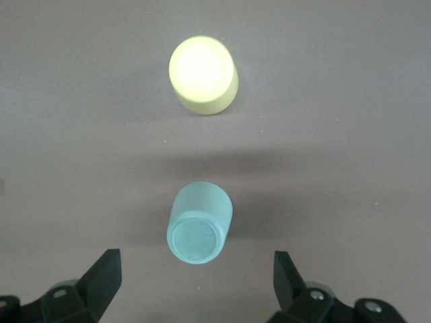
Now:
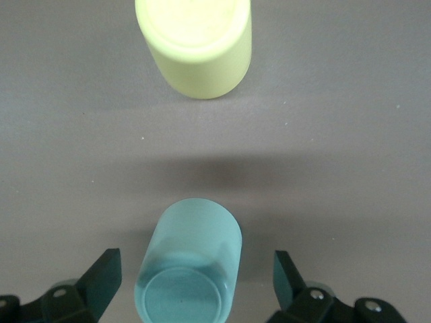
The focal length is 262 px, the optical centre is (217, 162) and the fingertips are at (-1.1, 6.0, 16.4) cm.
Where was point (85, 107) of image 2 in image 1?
[125, 120]
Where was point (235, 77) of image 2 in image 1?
[227, 102]
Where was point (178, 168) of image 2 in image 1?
[189, 161]
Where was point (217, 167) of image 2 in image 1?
[216, 160]
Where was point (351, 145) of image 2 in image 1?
[306, 144]
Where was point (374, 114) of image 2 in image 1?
[321, 124]
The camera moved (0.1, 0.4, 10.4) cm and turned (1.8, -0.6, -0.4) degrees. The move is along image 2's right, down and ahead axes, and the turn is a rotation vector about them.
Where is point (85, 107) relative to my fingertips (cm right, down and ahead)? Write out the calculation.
In image 1: (125, 120)
Lens distortion: small
Without the rotation = (125, 120) rotated by (-1.8, 0.6, 0.4) degrees = (129, 128)
Shift in x = 129 − 85 = 44 px
Pixels from centre = 129 − 217 = -88 px
Depth = (focal length × move right − pixels from centre × move ahead) / shift = (262 × 0.1 − (-88) × 10.4) / 44 = (26.2 − (-915.2)) / 44 = 941.4 / 44 = 21.4 cm
Right of the camera ≈ -10.9 cm
Down from the camera ≈ -4.6 cm
From the fingertips = (right, down, depth) − fingertips = (-10.9, -4.6, 21.4) − (-1.1, 6.0, 16.4) = (-9.8, -10.6, 5.0) cm
Would closing now pinch that exact spot? no
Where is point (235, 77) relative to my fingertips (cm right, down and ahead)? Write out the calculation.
In image 1: (227, 102)
Lens distortion: small
Without the rotation = (227, 102) rotated by (-1.8, 0.6, 0.4) degrees = (230, 111)
Shift in y = 111 − 77 = 34 px
Pixels from centre = 111 − 162 = -51 px
Depth = (focal length × move down − pixels from centre × move ahead) / shift = (262 × 0.4 − (-51) × 10.4) / 34 = (104.8 − (-530.4)) / 34 = 635.2 / 34 = 18.7 cm
Right of the camera = (x − centre x) × depth / focal length = (235 − 217) × 18.7 / 262 = 1.3 cm
Down from the camera = (y − centre y) × depth / focal length = (77 − 162) × 18.7 / 262 = -6.1 cm
From the fingertips = (right, down, depth) − fingertips = (1.3, -6.1, 18.7) − (-1.1, 6.0, 16.4) = (2.4, -12.1, 2.3) cm
Would closing now pinch that exact spot? no
